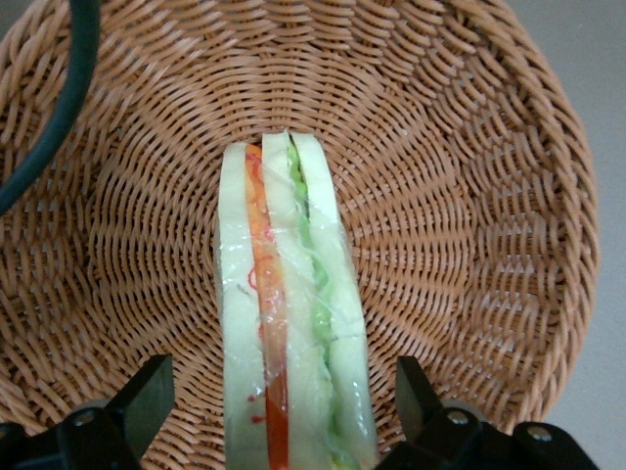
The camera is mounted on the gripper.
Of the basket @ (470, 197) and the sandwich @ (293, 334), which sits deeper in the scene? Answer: basket
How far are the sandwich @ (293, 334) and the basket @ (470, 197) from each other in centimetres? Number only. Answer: 13.7
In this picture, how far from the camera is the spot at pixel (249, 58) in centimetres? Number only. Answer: 20.2
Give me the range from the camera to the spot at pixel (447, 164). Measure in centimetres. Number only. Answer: 20.7
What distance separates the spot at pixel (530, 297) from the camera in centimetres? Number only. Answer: 18.7
